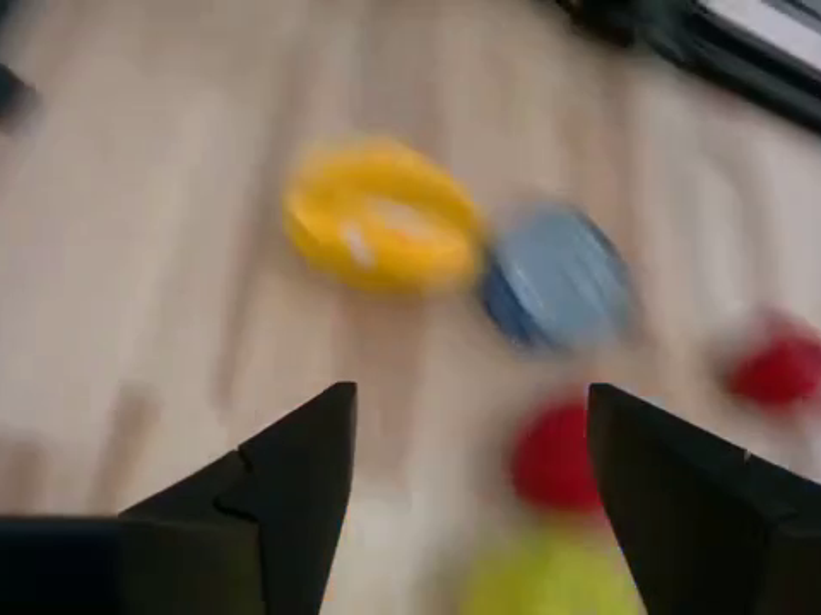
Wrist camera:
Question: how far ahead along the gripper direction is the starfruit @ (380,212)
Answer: About 165 mm along the axis.

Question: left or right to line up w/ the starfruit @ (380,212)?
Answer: Left, as far as I can tell.

